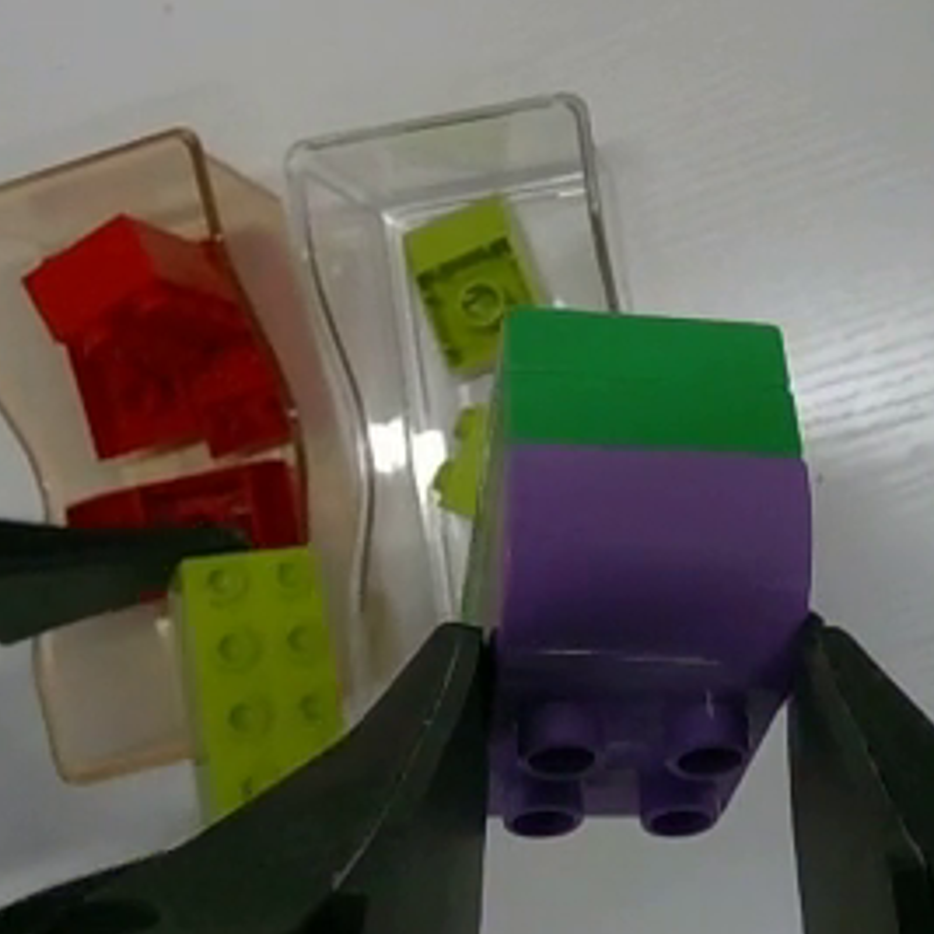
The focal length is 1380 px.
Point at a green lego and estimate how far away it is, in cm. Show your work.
Position in the image: (470, 271)
Edge pixels: (424, 311), (527, 267)
Span in pixels = sqrt((527 - 424)^2 + (311 - 267)^2) = 112 px
True span: about 3.3 cm
Depth = focal length * true span / span in pixels = 1380 * 3.3 / 112 = 40.7 cm
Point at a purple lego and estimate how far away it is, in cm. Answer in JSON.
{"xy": [648, 578], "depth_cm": 13.9}
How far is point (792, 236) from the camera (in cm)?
40.6
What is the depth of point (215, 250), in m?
0.37
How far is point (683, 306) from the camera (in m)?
0.41
